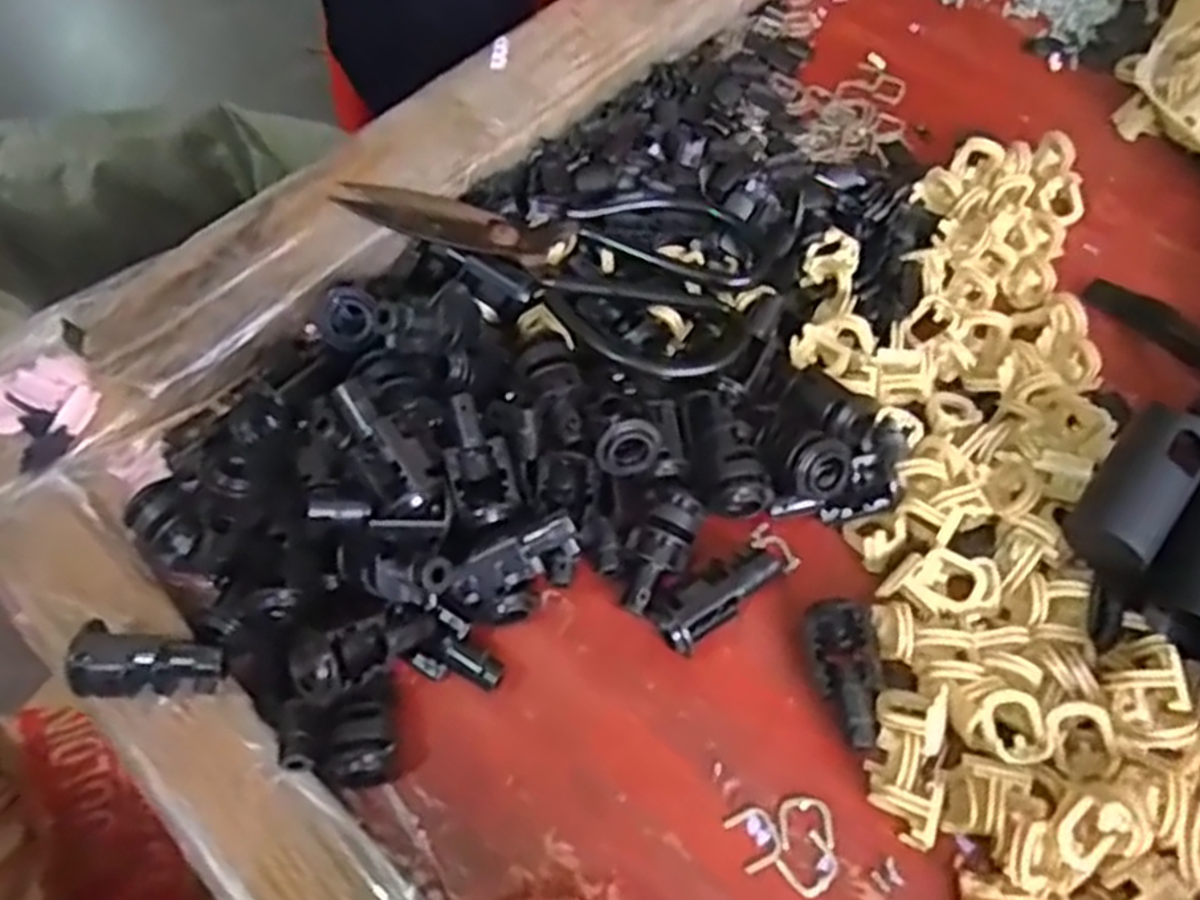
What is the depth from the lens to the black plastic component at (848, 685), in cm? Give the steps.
Opposite edges: (831, 599), (864, 752)
True size across the view: about 6.0 cm
Size in pixels = sqrt((864 - 831)^2 + (752 - 599)^2) = 157 px
Focal length: about 940 px
Distance from the camera = focal length * true size / size in pixels = 940 * 6.0 / 157 = 35.9 cm
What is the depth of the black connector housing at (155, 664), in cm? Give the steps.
Opposite edges: (64, 663), (226, 663)
True size across the view: about 5.9 cm
Size in pixels = 226 - 64 = 162 px
Distance from the camera = focal length * true size / size in pixels = 940 * 5.9 / 162 = 34.2 cm
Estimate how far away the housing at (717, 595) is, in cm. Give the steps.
Opposite edges: (667, 644), (777, 551)
True size across the view: about 5.7 cm
Size in pixels = sqrt((777 - 667)^2 + (644 - 551)^2) = 144 px
Distance from the camera = focal length * true size / size in pixels = 940 * 5.7 / 144 = 37.2 cm
